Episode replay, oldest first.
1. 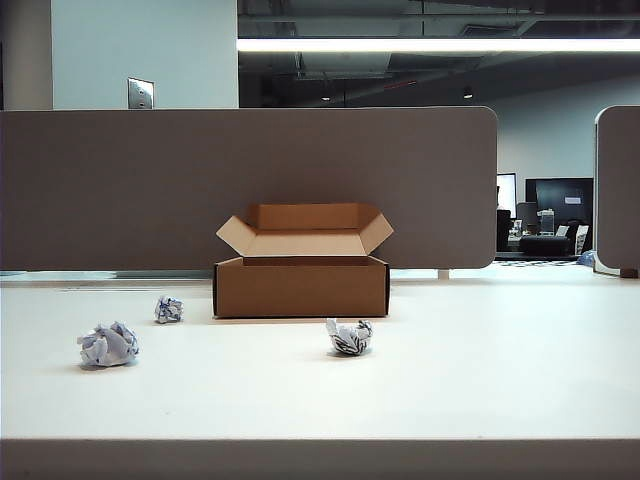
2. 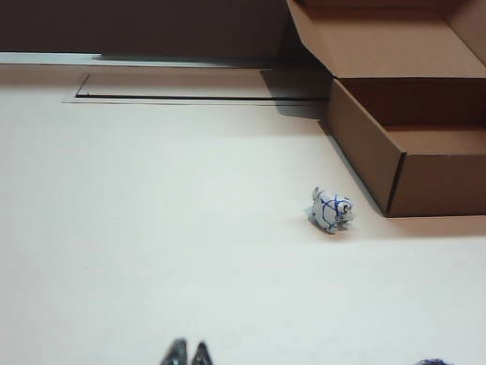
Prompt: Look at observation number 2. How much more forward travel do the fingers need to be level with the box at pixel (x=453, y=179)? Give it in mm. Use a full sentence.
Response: The box at pixel (x=453, y=179) lies ahead of the gripper tips, along the gripper axis, by 255 mm.

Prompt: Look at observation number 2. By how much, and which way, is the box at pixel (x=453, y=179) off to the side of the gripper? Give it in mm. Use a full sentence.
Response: Measured left/right from the fingertips, the box at pixel (x=453, y=179) sits 191 mm right.

